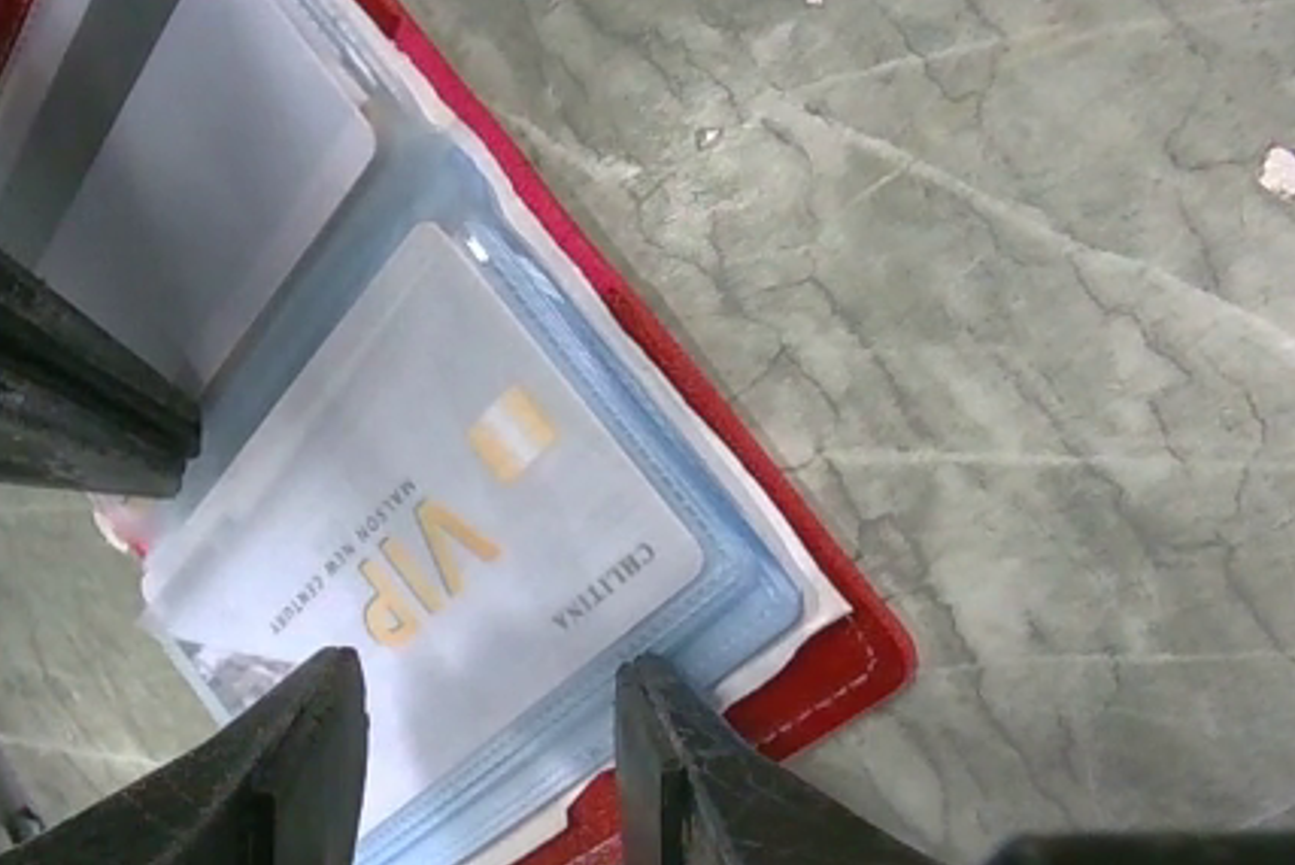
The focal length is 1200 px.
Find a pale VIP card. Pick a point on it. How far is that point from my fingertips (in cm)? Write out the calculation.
Where the fingertips would meet: pixel (510, 664), depth ≈ 14.9 cm
Pale VIP card: pixel (435, 514), depth ≈ 15.7 cm
Forward = object depth - fingertip depth = 15.7 - 14.9 = 0.8 cm
Right of the fingertips ≈ -1.0 cm
Down from the fingertips ≈ -1.9 cm
Straight-line distance = √(forward² + right² + down²) = √(0.8² + (-1.0)² + (-1.9)²) = 2.3 cm
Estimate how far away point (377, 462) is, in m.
0.160
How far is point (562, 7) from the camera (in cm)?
13.9
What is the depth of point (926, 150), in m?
0.122
